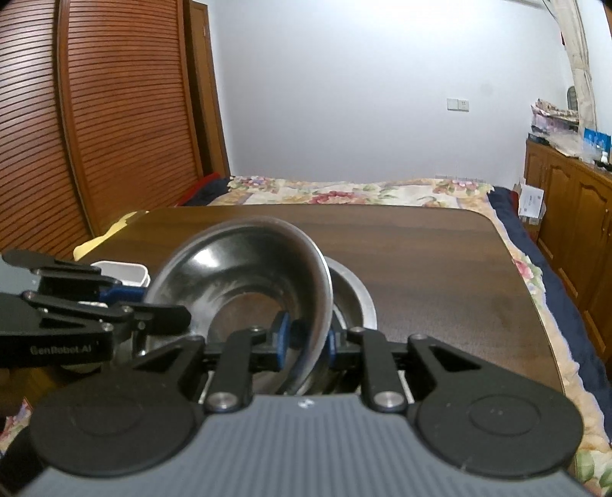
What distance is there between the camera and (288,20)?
164.7 centimetres

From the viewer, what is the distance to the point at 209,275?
0.176 metres

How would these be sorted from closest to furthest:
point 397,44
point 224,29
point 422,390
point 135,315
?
point 422,390, point 135,315, point 397,44, point 224,29

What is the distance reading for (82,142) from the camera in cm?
71.1

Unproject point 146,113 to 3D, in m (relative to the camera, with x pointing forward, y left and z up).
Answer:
(0.974, 0.691, 0.589)

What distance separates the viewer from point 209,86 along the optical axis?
196.8 centimetres

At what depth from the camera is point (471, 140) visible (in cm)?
172.3

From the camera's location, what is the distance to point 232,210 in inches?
19.58

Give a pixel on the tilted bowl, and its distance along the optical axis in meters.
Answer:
(238, 268), 0.176 meters

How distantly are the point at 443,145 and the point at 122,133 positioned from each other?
2.003 m

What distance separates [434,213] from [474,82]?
189.8 cm

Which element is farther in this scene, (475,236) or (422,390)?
(475,236)

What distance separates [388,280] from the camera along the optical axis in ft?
0.866

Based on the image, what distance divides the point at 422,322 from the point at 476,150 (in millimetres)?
2089

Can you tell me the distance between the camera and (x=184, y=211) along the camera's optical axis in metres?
0.532

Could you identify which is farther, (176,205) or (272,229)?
(176,205)

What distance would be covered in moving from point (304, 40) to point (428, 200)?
5.200ft

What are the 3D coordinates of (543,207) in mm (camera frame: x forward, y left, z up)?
(1354, -1548, 283)
